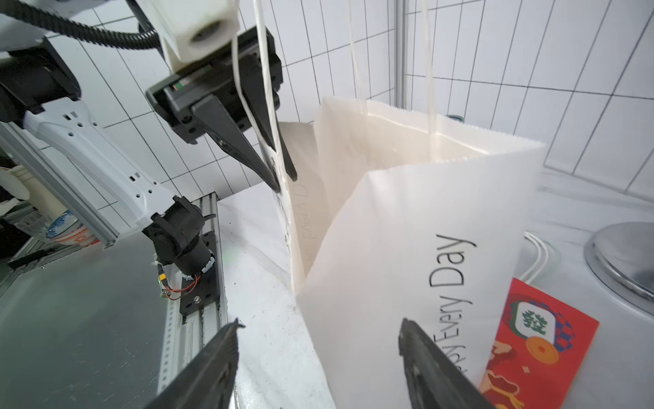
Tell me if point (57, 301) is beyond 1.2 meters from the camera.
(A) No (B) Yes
(A) No

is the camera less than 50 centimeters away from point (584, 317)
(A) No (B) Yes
(B) Yes

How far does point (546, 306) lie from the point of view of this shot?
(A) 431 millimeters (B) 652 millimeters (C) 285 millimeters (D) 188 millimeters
(C) 285 millimeters

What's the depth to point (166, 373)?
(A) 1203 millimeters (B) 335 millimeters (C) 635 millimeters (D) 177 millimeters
(B) 335 millimeters

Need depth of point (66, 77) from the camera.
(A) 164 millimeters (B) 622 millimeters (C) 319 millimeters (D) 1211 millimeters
(C) 319 millimeters

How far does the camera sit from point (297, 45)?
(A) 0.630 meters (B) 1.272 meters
(A) 0.630 meters

